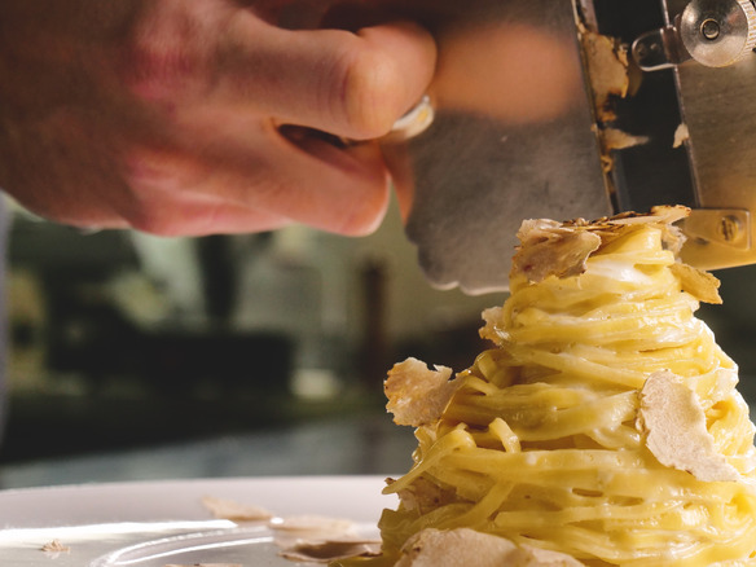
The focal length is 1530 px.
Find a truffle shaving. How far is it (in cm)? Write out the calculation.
Location: (680, 430)
Endpoints: (646, 379), (715, 480)
Span in pixels = √((715 − 646)² + (480 − 379)²) = 122 px
Actual span ≈ 2.5 cm
Depth = focal length × actual span ÷ span in pixels = 1530 × 2.5 ÷ 122 = 31.4 cm
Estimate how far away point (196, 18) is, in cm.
41.4
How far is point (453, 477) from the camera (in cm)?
32.8
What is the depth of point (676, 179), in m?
0.34
